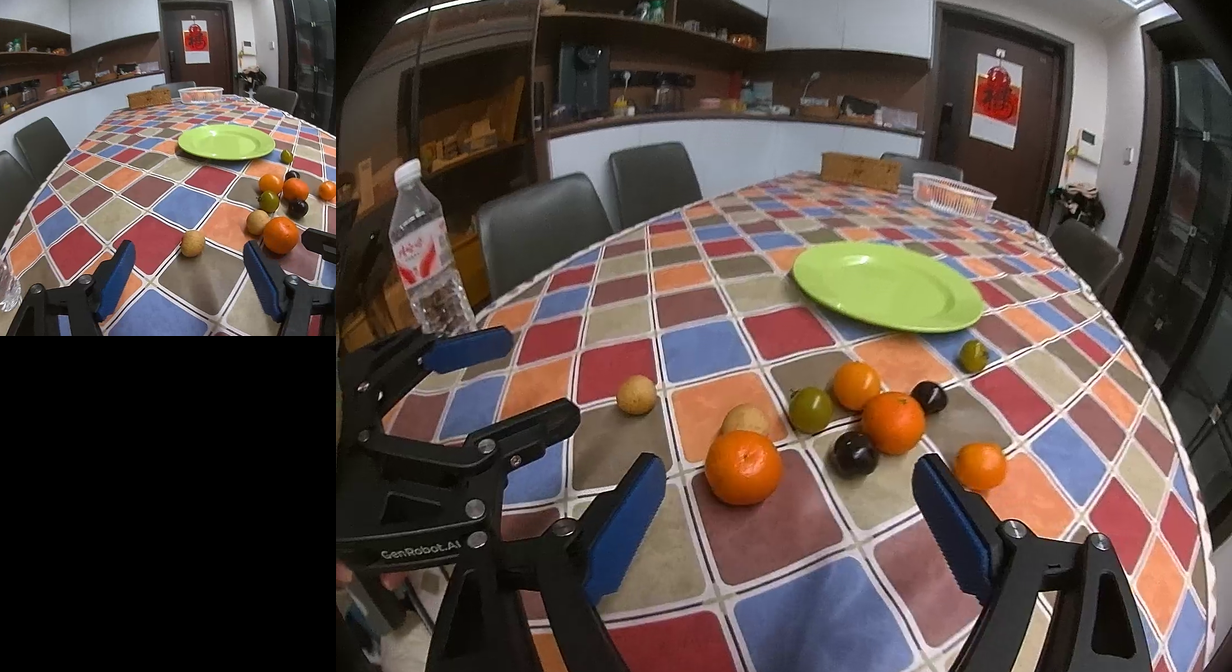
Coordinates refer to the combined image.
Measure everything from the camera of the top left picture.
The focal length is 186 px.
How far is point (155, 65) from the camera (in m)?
1.79
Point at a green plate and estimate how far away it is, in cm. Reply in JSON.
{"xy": [226, 142], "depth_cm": 41.8}
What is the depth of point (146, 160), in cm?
38.3
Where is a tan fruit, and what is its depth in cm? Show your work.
Position in the image: (192, 243)
Edges: (192, 230), (192, 257)
Size in pixels = 257 - 230 = 27 px
Actual size ≈ 2.8 cm
Depth = focal length * actual size / size in pixels = 186 * 2.8 / 27 = 19.3 cm
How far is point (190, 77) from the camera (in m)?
2.15
